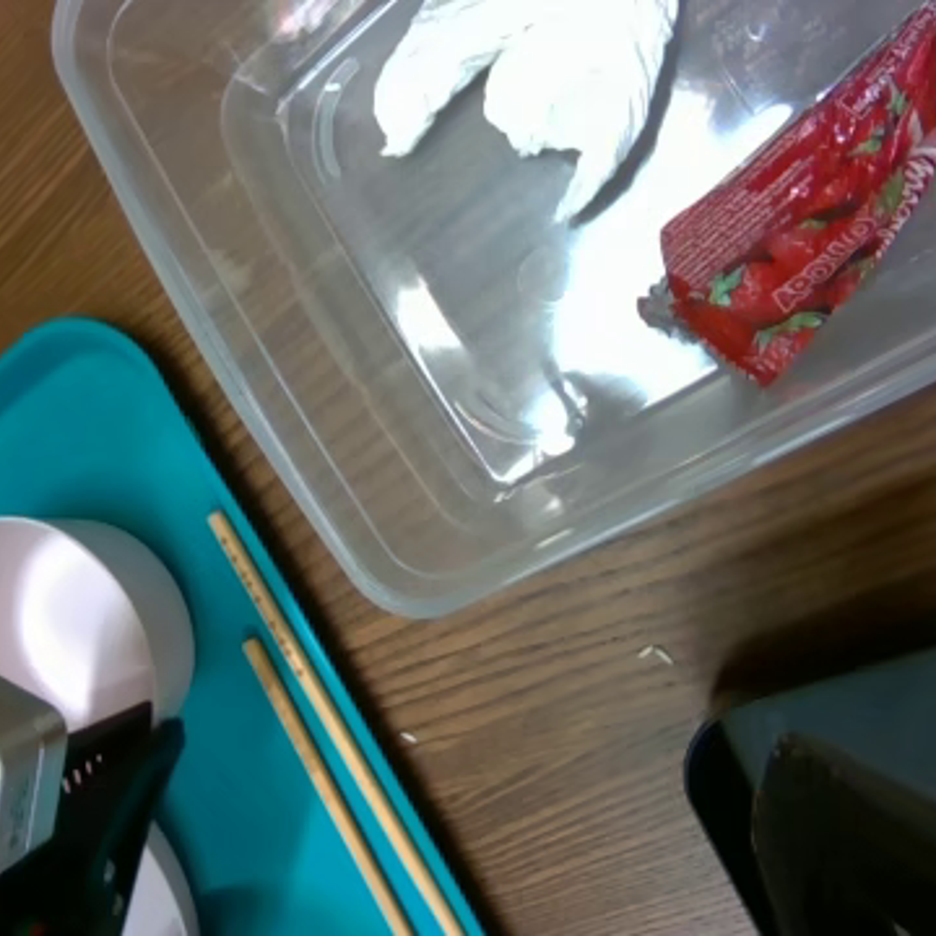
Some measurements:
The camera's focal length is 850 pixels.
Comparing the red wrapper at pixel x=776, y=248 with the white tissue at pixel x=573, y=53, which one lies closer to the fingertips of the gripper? the red wrapper
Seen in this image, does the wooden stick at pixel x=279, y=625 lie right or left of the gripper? left
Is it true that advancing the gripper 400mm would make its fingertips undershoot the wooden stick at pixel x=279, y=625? no
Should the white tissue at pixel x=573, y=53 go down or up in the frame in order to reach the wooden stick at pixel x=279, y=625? down
